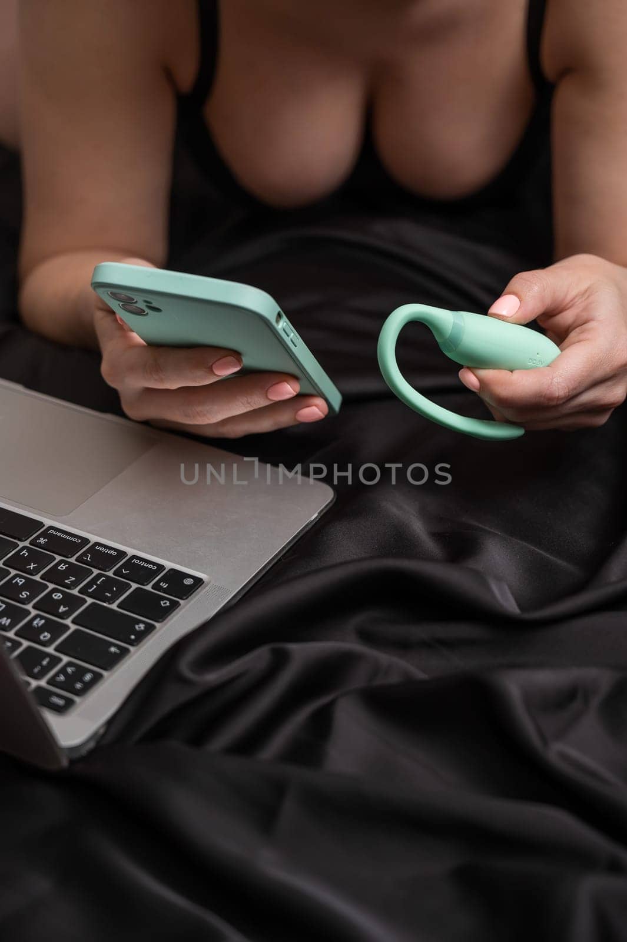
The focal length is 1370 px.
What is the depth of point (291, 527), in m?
0.70
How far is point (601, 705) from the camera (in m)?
0.61
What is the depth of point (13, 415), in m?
0.77
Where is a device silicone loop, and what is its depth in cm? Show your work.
Location: (414, 395)
Opposite edges: (382, 327), (485, 440)
Size in pixels = sqrt((485 - 382)^2 + (440 - 327)^2) = 153 px
Physical size: about 7.7 cm
Depth = focal length * physical size / size in pixels = 1370 * 7.7 / 153 = 68.9 cm
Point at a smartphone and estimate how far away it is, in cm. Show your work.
Location: (212, 320)
Opposite edges: (95, 271), (340, 394)
Size in pixels = sqrt((340 - 95)^2 + (394 - 271)^2) = 274 px
Physical size: about 12.8 cm
Depth = focal length * physical size / size in pixels = 1370 * 12.8 / 274 = 64.0 cm
